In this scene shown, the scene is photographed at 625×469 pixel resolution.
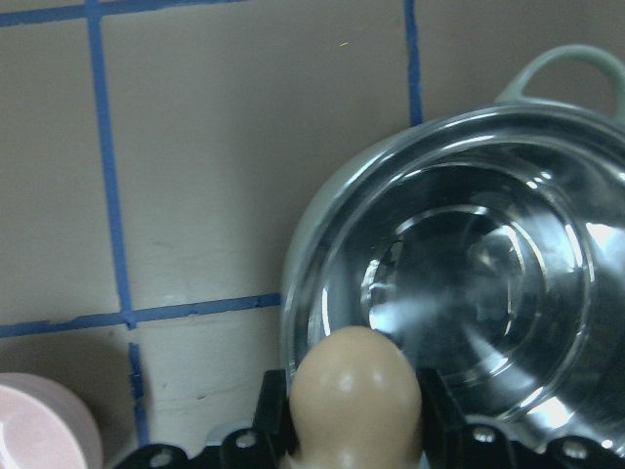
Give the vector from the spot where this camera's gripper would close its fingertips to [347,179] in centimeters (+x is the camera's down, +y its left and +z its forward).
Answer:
(-8.5, -0.3, 5.7)

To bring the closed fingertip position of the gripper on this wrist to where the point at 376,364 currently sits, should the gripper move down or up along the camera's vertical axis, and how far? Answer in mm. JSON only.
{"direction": "up", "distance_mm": 18}

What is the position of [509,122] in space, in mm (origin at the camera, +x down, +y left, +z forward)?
(-53, -92, 215)

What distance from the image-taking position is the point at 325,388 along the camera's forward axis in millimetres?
134

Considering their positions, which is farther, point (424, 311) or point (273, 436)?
point (424, 311)

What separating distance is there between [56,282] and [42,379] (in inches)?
2.99

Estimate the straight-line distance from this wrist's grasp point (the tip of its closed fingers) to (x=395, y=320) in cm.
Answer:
16.1

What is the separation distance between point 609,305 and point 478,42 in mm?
207

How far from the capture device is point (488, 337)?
1.052ft

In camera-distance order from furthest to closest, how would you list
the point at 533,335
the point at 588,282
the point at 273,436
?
the point at 533,335
the point at 588,282
the point at 273,436

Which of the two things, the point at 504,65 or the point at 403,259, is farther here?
the point at 504,65

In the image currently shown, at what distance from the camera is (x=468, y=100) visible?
1.122 feet

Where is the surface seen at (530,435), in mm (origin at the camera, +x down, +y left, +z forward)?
(128, -136, 286)

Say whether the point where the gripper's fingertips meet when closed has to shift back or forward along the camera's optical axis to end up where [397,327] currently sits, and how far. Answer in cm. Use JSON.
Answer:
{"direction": "forward", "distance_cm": 15.6}

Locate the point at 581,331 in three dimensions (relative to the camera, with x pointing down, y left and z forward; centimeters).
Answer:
(6.4, -17.4, 29.6)

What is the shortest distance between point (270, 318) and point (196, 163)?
0.13m

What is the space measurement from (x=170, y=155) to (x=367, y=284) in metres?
0.17

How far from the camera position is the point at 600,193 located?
0.806 feet

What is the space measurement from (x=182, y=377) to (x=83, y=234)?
13.2cm

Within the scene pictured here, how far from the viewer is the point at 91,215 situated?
0.34 meters

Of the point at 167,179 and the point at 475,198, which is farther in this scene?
the point at 167,179

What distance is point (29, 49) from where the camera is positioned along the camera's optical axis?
328 millimetres

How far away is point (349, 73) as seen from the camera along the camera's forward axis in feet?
1.11

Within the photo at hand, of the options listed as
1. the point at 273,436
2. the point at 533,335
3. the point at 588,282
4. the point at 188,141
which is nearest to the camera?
the point at 273,436

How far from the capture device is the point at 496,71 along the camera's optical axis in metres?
0.34

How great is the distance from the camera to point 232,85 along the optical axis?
1.101 feet

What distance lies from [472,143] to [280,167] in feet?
0.52
